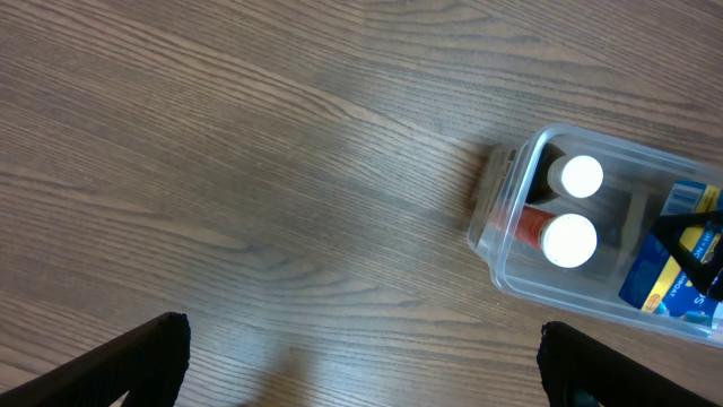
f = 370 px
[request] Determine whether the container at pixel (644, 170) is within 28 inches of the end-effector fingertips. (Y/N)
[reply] Y
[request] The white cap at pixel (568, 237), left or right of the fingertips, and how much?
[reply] Right by 5.0 inches
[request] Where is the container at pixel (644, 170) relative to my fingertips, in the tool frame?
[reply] Right by 11.3 inches, then down by 2.3 inches, then forward by 11.0 inches
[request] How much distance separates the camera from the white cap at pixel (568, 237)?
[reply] 8.9 inches
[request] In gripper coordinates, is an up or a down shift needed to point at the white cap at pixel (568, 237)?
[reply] Down
